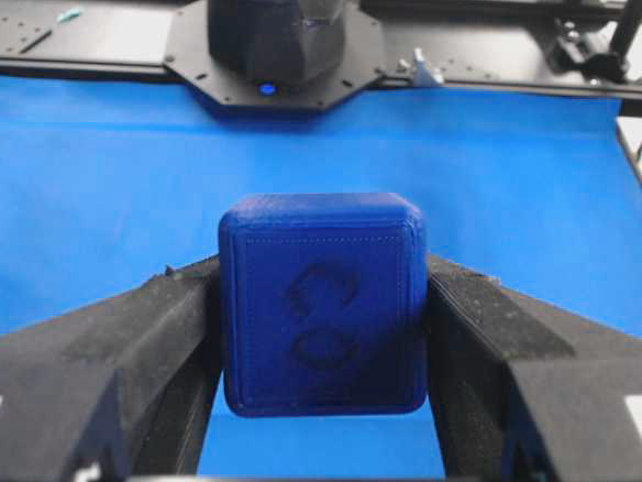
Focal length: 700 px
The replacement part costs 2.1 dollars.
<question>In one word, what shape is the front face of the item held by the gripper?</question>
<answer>Square</answer>
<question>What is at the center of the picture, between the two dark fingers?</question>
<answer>It is a blue cube with dark curved marks on its front.</answer>
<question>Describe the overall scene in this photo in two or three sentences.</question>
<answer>A dark gripper holds a blue cube with rounded edges and faint dark marks on its front face. Behind it is a bright blue surface, with a dark machine base mounted on a metal rail at the far edge. A few small items lie on or near the rail.</answer>
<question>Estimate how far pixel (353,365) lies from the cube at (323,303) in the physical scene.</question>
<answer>roughly 1.2cm</answer>
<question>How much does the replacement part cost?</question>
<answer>2.1 dollars</answer>
